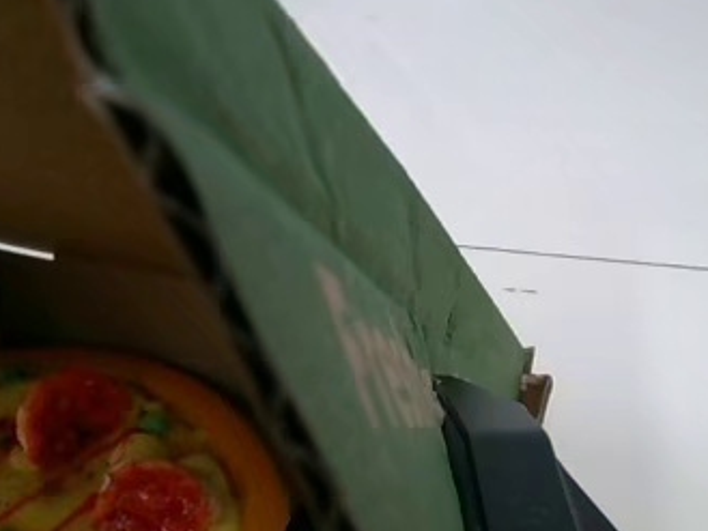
Distance of the surface at (605, 286) from camera < 0.1 metres? True or false?
False
the depth at the surface at (468, 514)? Answer in a sentence.
The surface at (468, 514) lies at roughly 0.067 metres from the camera.
How far away from the viewer does the surface at (541, 463) sit? Answer in a sentence.
The distance from the camera to the surface at (541, 463) is 0.071 metres.
Is the surface at (640, 428) more in the foreground than the surface at (659, 312)? True or false?
True
What's the depth to the surface at (175, 418)? Answer in a sentence.
Measured from the camera, the surface at (175, 418) is 0.232 metres away.
how far away is the surface at (681, 476) from the camera in this shot
Answer in a sentence.
The distance from the camera to the surface at (681, 476) is 0.229 metres.
What distance is there between the surface at (541, 463) and the surface at (175, 418)? Answer in a sentence.
As the crow flies, the surface at (541, 463) to the surface at (175, 418) is 0.176 metres.
